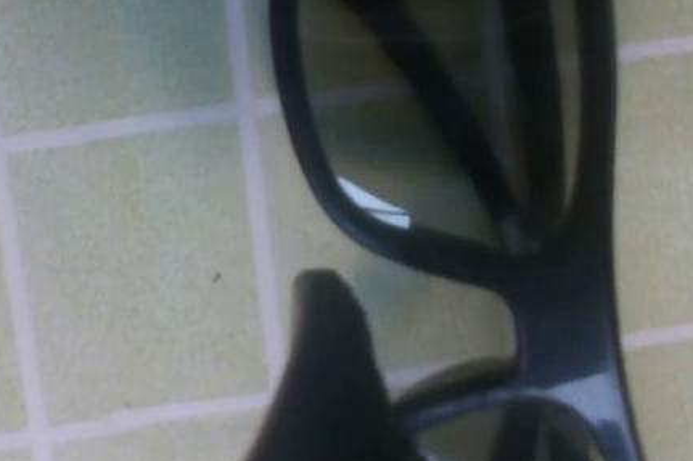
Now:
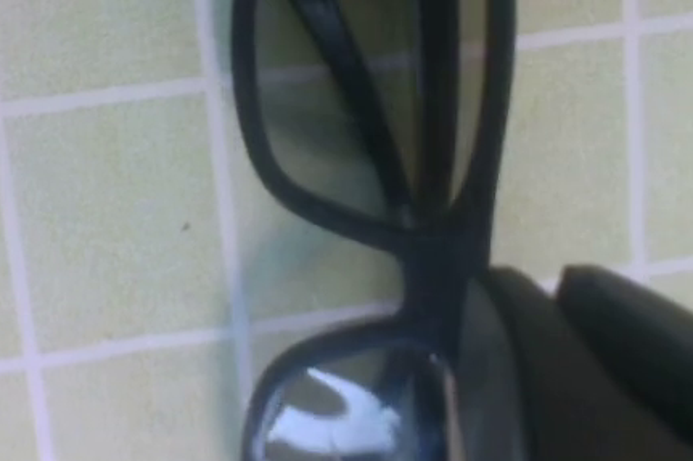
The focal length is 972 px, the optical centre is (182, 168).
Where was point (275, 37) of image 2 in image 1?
[321, 56]
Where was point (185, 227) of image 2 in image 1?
[216, 277]
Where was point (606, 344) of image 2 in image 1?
on the gripper
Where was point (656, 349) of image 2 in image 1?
on the gripper
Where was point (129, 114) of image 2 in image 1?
[151, 148]
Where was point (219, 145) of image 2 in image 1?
[257, 182]
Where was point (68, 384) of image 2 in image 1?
out of view
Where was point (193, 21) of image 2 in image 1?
[225, 39]
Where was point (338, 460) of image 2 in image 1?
out of view
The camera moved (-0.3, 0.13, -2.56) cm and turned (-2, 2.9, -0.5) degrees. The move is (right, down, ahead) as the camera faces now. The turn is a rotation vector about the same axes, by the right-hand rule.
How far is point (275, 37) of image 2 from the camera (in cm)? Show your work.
In image 1: (321, 56)
Lens distortion: small
Without the rotation = (321, 56) rotated by (2, -2.9, 0.5) degrees = (273, 23)
Parallax in y = 23 − 37 = -14 px
Pixels from centre = 23 − 168 = -145 px
Depth = (focal length × move down − pixels from centre × move ahead) ÷ parallax = (972 × 0.13 − (-145) × (-2.56)) ÷ (-14) = (126.36 − 371.2) ÷ (-14) = -244.84 ÷ (-14) = 17.5 cm
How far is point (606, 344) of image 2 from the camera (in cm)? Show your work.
In image 1: it moves with the camera, so can't triangulate
Depth by eye ≈ 9.0 cm
